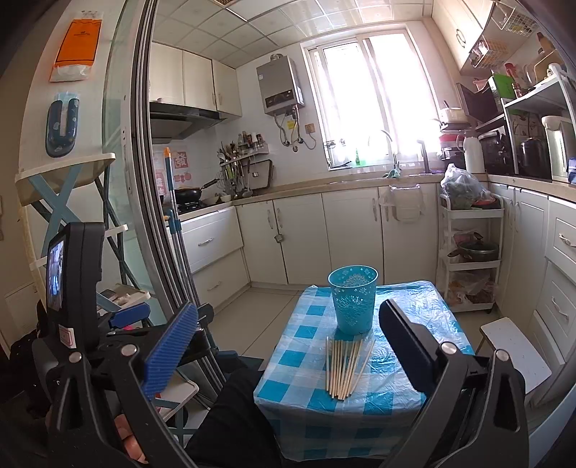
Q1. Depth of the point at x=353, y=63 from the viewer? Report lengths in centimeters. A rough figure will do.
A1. 149 centimeters

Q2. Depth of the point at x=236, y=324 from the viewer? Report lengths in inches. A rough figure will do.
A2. 55 inches

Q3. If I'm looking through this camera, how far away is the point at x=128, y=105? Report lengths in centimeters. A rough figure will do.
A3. 40 centimeters

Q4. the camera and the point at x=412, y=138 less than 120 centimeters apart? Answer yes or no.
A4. no

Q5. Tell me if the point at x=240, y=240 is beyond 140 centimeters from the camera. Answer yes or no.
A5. yes

